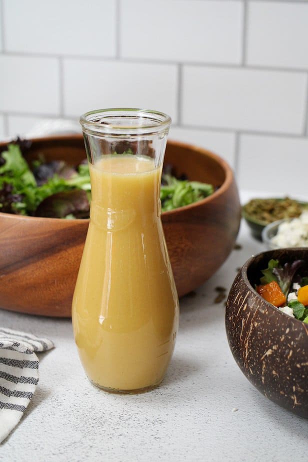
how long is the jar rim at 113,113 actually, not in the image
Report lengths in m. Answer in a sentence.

The real-world length of the jar rim at 113,113 comes to approximately 0.063 metres.

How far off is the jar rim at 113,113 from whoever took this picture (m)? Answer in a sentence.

The estimated depth of the jar rim at 113,113 from the camera is 0.625 metres.

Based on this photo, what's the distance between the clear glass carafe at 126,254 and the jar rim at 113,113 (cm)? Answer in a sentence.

From the clear glass carafe at 126,254 to the jar rim at 113,113 it is 10.2 centimetres.

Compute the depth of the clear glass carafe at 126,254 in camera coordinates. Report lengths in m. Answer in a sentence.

The distance between the lens and the clear glass carafe at 126,254 is 0.606 metres.

